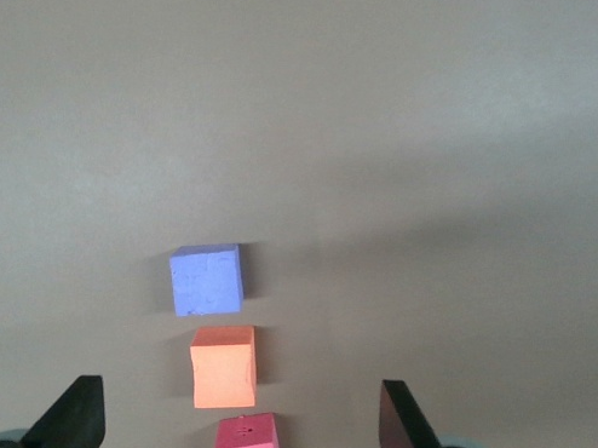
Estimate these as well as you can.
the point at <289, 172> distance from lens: 49 cm
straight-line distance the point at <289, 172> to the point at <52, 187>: 25 cm
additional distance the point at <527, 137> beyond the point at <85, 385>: 37 cm
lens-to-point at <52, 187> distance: 47 cm
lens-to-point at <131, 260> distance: 49 cm
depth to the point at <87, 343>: 49 cm
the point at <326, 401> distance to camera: 52 cm
